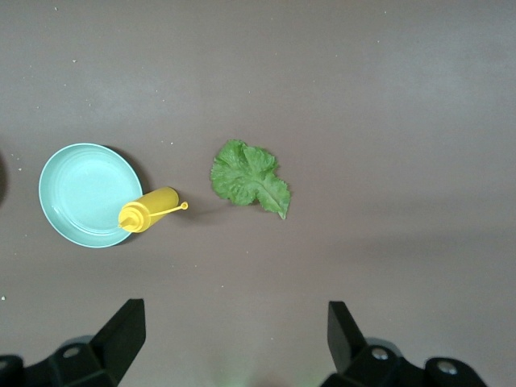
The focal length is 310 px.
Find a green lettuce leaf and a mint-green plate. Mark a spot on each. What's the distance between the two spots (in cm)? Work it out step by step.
Green lettuce leaf: at (244, 177), depth: about 56.7 cm
Mint-green plate: at (86, 181), depth: about 59.0 cm
Difference across the image: about 30.2 cm
Depth difference = 59.0 - 56.7 = 2.3 cm
Straight-line distance = sqrt(difference across the image^2 + depth difference^2) = sqrt(30.2^2 + 2.3^2) = 30.3 cm
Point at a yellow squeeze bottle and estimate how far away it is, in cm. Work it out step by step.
Location: (142, 213)
Edges: (143, 195), (157, 221)
Size in pixels = sqrt((157 - 143)^2 + (221 - 195)^2) = 30 px
Actual size: about 4.7 cm
Depth = focal length * actual size / size in pixels = 310 * 4.7 / 30 = 48.6 cm
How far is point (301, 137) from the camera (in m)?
0.558
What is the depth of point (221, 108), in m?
0.556
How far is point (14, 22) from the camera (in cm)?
54.5
